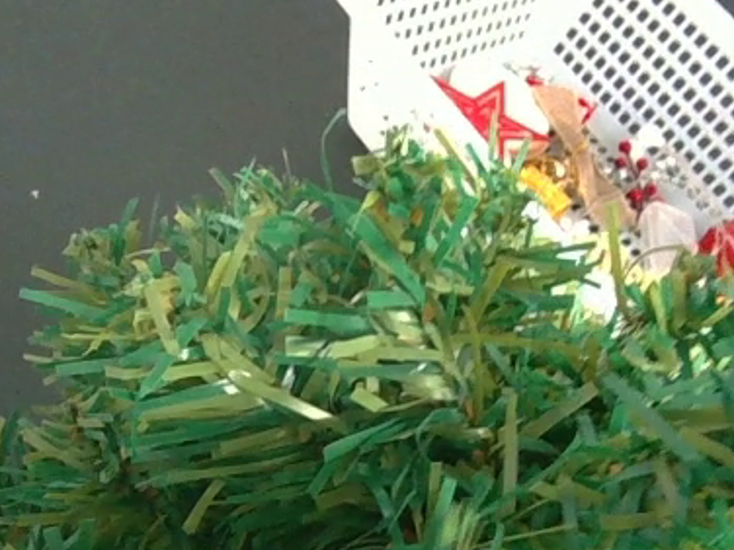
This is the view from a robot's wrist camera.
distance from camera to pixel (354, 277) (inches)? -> 4.6 in
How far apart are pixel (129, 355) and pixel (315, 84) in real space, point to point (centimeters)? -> 42.2 cm
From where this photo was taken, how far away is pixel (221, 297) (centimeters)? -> 10.9 cm
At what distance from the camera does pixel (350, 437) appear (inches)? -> 4.2 in
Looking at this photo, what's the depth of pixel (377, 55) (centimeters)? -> 40.0 cm
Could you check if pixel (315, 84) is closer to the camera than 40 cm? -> no
